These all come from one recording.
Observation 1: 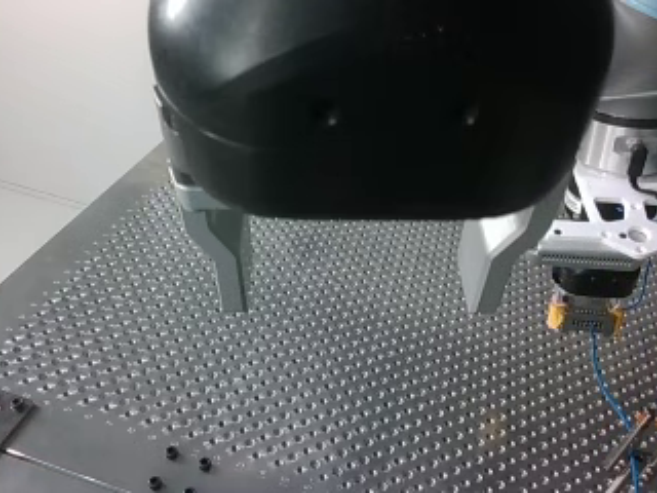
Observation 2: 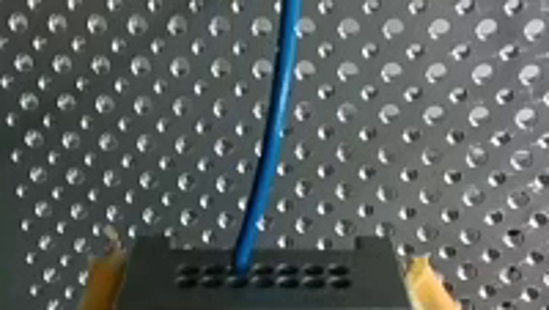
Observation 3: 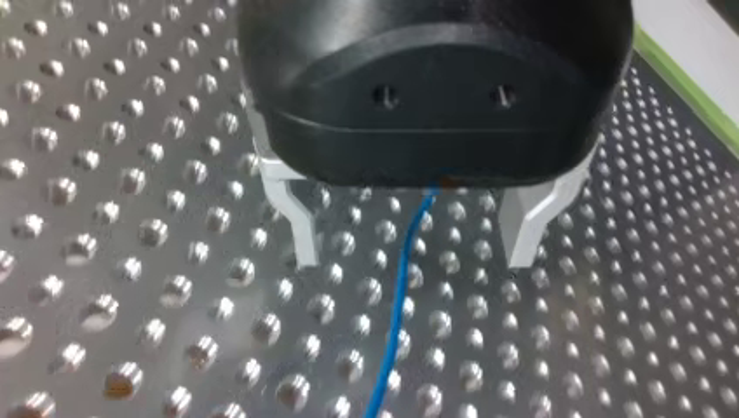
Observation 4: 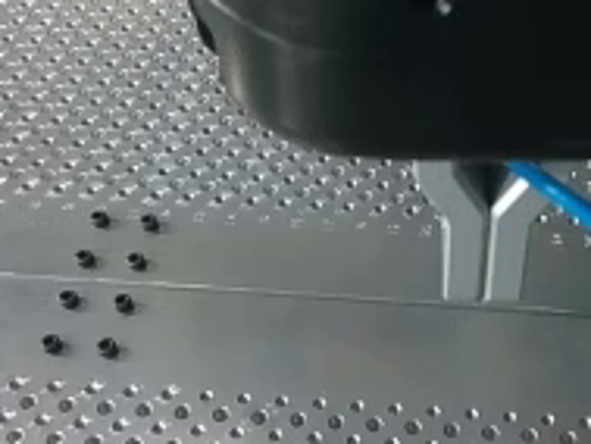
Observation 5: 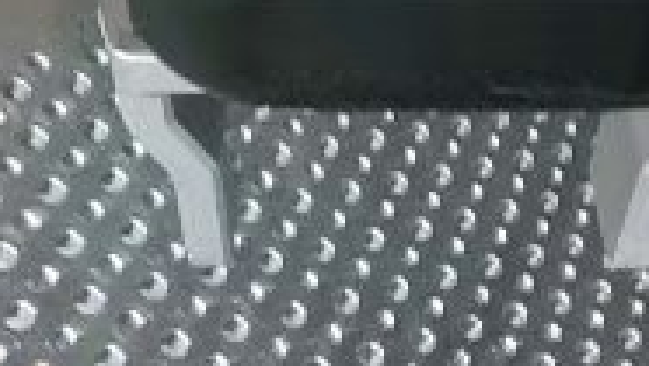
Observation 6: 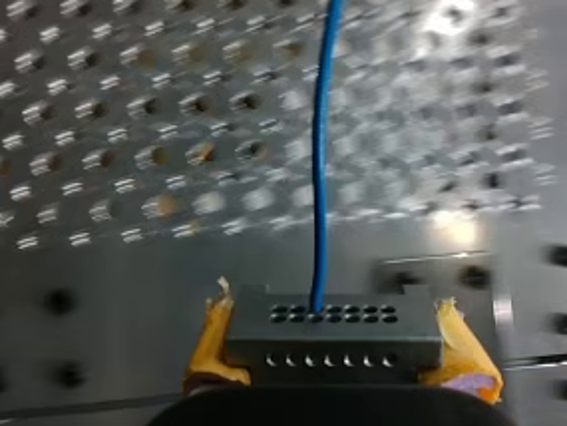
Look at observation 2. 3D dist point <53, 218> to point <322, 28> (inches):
7
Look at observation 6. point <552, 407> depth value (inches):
10
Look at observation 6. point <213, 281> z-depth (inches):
10
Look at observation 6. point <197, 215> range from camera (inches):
10
